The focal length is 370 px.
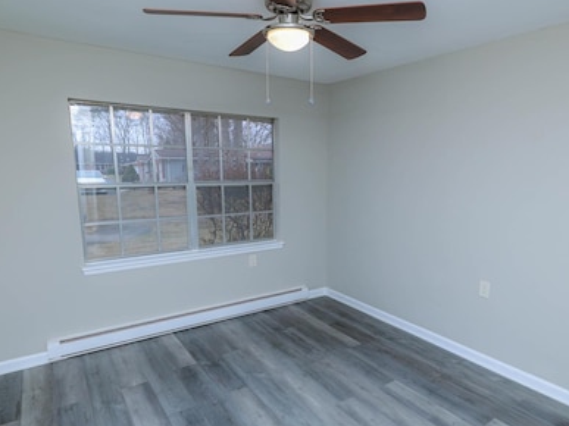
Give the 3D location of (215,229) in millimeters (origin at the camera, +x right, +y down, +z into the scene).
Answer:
(-664, 179, 3814)

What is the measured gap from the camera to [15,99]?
2.85 metres

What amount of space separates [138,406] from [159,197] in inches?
68.0

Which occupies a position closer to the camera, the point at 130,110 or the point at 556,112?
the point at 556,112

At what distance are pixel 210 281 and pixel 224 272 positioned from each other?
0.15 m

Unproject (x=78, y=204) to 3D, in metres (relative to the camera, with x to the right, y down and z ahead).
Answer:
(-1.58, -0.05, 3.12)

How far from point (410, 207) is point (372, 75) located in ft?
4.38

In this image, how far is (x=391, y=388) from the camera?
2.50m

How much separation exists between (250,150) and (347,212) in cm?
121

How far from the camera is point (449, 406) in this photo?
228 cm

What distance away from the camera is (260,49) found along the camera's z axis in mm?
2964

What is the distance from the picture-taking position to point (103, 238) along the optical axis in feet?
10.9

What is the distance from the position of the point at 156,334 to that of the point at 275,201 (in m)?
1.71

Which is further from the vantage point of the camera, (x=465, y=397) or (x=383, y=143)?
(x=383, y=143)

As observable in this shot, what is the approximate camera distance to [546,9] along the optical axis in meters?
2.00

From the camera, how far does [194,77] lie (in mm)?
3447

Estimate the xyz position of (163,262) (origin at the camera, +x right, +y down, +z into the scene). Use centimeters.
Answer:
(-106, 45, 349)

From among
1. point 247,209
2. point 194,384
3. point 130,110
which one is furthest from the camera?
point 247,209

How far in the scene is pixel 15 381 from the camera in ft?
9.26

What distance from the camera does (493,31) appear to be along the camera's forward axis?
2353mm

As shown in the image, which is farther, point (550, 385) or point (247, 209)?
point (247, 209)

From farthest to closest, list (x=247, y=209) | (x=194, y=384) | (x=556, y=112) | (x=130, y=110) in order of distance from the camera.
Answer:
(x=247, y=209)
(x=130, y=110)
(x=194, y=384)
(x=556, y=112)

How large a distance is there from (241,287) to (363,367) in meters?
1.58
